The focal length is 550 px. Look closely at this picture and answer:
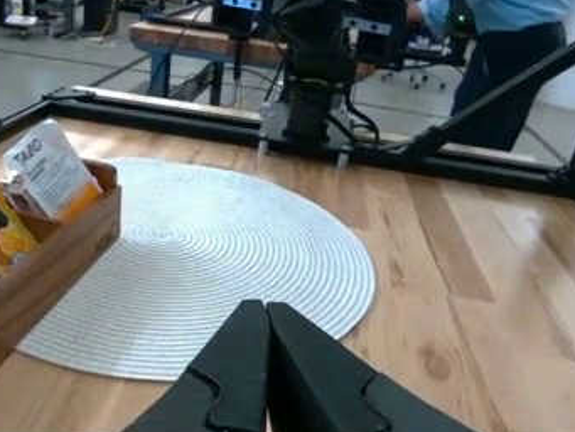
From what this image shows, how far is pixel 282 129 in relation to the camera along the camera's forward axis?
76.3 cm

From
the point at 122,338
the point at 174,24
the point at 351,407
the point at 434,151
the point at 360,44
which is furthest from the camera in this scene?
the point at 174,24

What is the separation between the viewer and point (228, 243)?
1.623 feet

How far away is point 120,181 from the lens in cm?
58.8

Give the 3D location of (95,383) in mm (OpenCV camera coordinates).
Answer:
(-116, 101, 315)

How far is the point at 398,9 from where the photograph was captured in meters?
0.520

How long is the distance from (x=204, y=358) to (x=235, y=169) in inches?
23.88

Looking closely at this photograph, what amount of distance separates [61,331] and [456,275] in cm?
34.2

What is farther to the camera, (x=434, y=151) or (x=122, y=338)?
(x=434, y=151)

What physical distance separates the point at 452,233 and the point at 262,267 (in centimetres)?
23.2

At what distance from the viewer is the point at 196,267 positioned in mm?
449

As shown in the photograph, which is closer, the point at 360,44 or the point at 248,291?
the point at 248,291

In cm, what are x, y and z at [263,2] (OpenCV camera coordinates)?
(-2.5, -21.4, 55.8)

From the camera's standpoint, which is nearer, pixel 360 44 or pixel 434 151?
pixel 360 44

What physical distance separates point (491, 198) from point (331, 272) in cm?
31.9

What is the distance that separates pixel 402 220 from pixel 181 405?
1.836 feet

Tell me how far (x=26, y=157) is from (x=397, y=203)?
0.415m

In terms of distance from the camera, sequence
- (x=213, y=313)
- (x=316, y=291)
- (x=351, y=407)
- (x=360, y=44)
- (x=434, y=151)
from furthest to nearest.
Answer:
(x=434, y=151) > (x=360, y=44) > (x=316, y=291) > (x=213, y=313) > (x=351, y=407)

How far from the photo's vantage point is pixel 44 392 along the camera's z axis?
301mm

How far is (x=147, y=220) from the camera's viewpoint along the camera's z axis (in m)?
0.512

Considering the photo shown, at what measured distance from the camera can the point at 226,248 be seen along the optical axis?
48.7cm

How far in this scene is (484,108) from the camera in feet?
2.405

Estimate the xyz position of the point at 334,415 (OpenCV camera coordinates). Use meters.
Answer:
(0.005, 0.024, 0.065)
